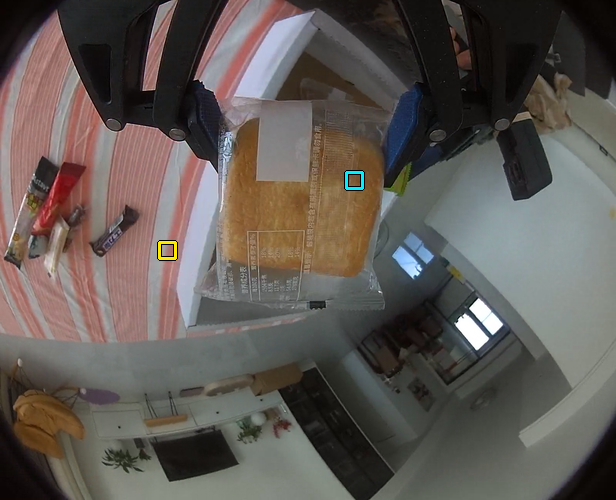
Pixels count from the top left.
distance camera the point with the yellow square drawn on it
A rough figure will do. 0.34 m
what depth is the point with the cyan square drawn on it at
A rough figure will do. 0.10 m
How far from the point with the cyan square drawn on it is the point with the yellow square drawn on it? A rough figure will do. 0.35 m
